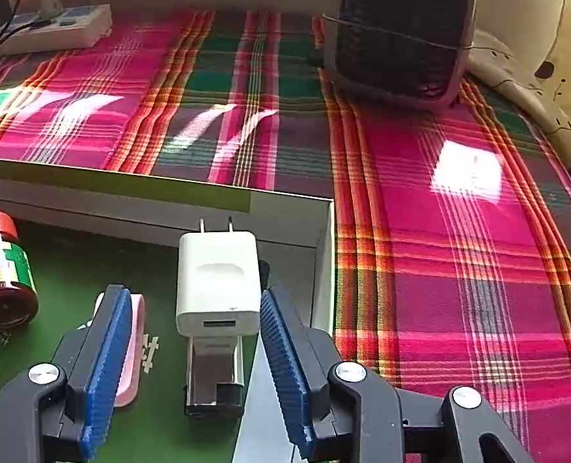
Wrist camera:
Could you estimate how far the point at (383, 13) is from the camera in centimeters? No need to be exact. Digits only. 26
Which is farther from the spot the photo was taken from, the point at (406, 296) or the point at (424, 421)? point at (406, 296)
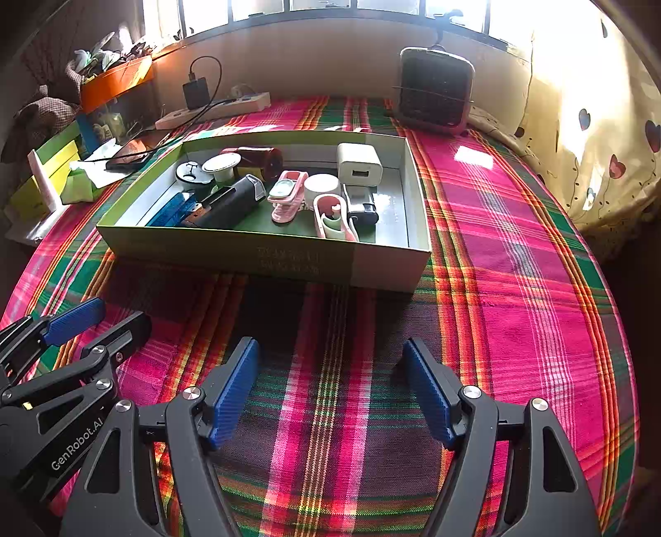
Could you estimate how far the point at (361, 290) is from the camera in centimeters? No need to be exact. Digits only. 14
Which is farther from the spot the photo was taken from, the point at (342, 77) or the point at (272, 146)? point at (342, 77)
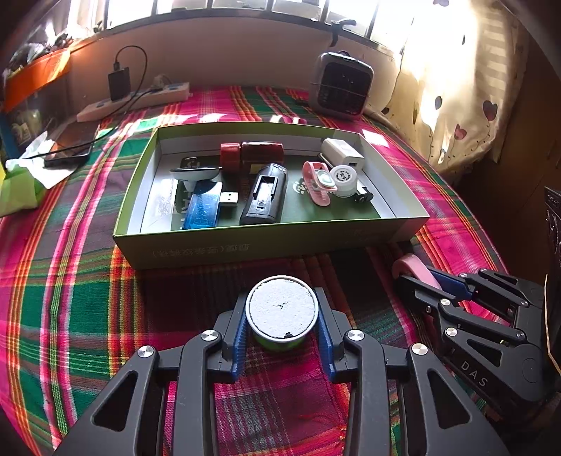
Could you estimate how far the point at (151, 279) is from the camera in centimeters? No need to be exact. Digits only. 12
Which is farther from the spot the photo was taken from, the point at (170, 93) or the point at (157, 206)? point at (170, 93)
